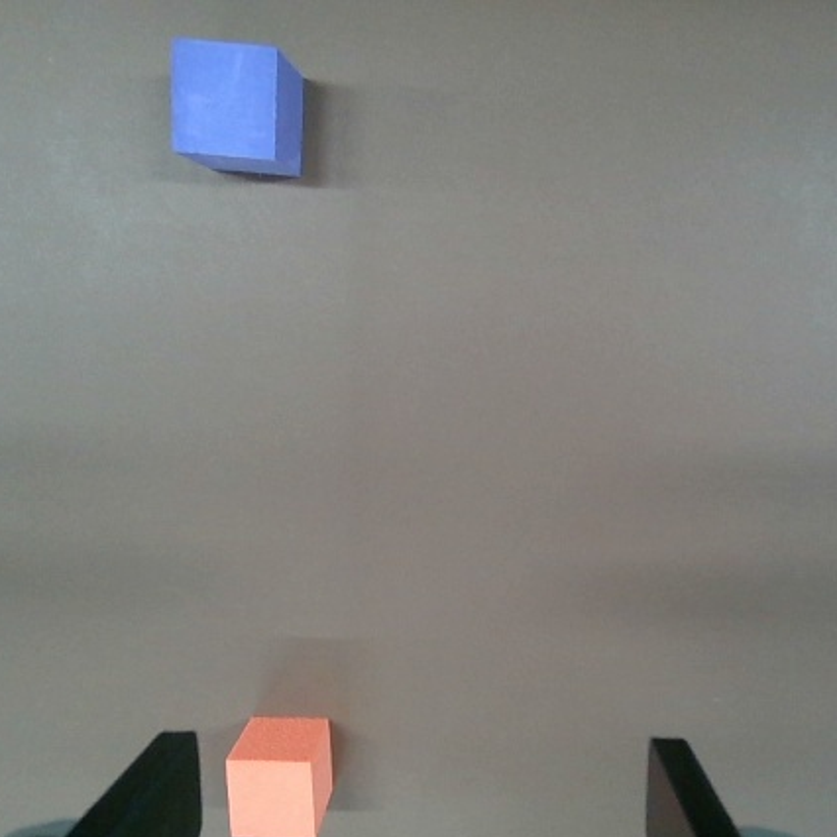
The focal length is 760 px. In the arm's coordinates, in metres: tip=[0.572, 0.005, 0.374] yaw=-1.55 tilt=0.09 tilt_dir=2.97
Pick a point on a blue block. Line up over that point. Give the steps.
Blue block: at (236, 93)
Spot straight below the gripper: (468, 452)
Offset right in the picture ~ -0.127 m
Offset up in the picture ~ 0.218 m
Picture right, in the arm's axes = (cos(yaw), sin(yaw)) = (cos(-1.55), sin(-1.55)) = (0.021, -1.000)
Picture up, in the arm's axes = (-sin(yaw), cos(yaw)) = (1.000, 0.021)
Move = offset right * picture right + offset up * picture up = -0.127 * (0.021, -1.000) + 0.218 * (1.000, 0.021) = (0.215, 0.132) m
Goal = tip + move = (0.572, 0.005) + (0.215, 0.132) = (0.787, 0.137) m
Length of the move = sqrt(0.215**2 + 0.132**2) = 0.252 m
Lined up before the move (within 0.02 m)? 0.252 >= 0.02, so no
